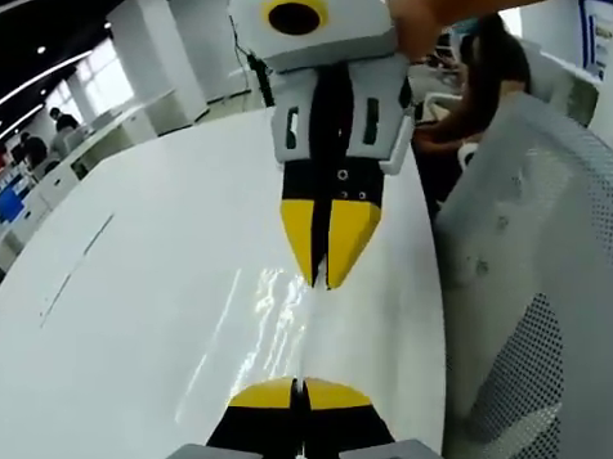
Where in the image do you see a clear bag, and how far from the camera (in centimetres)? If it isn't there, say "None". None
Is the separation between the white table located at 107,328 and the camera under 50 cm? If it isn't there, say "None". yes
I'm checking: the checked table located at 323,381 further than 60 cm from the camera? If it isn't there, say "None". None
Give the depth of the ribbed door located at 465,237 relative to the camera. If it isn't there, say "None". None
